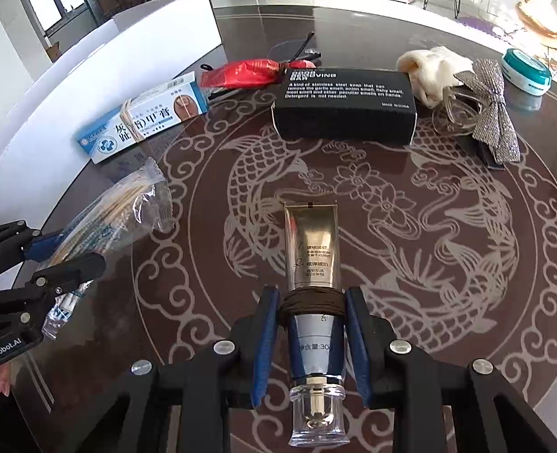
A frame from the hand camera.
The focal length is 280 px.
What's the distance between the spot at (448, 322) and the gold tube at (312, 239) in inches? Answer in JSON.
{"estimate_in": 3.5}
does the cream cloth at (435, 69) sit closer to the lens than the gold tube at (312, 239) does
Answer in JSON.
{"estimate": false}
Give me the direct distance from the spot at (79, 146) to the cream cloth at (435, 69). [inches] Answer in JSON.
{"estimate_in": 14.4}
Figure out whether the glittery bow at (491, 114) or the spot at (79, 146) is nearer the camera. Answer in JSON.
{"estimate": "glittery bow at (491, 114)"}
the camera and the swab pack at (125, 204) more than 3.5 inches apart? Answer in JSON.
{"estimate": true}
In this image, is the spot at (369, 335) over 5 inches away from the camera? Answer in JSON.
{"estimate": false}
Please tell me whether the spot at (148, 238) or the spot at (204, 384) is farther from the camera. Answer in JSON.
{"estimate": "spot at (148, 238)"}
